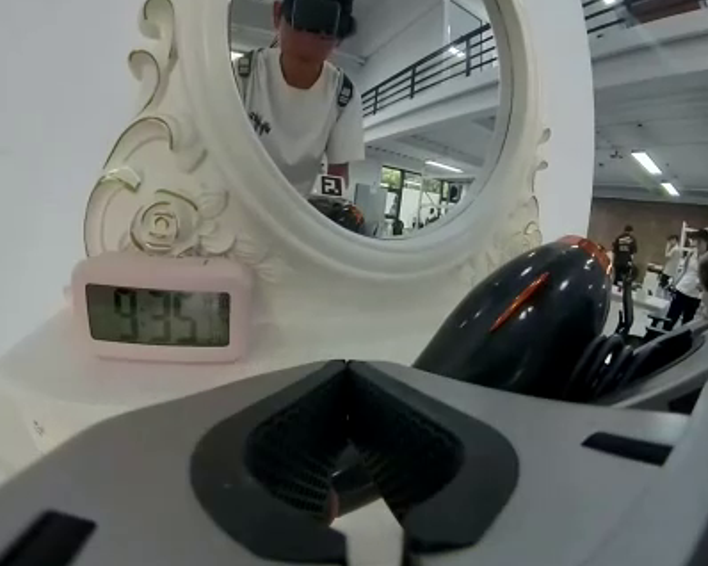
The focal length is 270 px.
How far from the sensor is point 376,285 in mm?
324

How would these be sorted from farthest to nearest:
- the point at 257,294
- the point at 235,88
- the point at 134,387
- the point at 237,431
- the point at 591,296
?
the point at 257,294 → the point at 235,88 → the point at 134,387 → the point at 591,296 → the point at 237,431

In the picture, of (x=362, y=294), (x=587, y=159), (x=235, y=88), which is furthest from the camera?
(x=587, y=159)

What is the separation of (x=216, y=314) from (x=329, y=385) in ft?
0.411

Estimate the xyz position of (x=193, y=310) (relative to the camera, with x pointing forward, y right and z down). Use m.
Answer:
(0.179, -0.115, 0.023)

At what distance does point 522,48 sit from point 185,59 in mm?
507

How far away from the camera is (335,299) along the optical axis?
314 mm

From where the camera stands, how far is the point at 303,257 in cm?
27.5

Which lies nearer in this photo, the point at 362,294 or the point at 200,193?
the point at 200,193

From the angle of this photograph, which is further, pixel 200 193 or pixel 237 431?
pixel 200 193

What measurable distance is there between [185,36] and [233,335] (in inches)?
10.72

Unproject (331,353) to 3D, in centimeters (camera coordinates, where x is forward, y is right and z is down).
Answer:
(25.4, -2.1, 6.6)

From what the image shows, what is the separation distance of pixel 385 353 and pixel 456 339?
0.402 feet

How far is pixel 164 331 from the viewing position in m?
0.175

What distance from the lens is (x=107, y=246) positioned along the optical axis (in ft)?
0.620

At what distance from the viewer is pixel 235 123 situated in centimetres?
20.5

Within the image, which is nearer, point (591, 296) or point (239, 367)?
point (591, 296)

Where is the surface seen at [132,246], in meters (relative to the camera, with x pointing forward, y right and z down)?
(0.196, -0.196, -0.024)

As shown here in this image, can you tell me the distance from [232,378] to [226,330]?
0.119 feet

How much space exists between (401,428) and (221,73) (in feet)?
0.949

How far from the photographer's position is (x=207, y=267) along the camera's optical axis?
0.591ft

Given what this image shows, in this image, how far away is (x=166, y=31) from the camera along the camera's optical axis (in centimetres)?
14.8

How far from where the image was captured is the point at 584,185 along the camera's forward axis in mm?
523
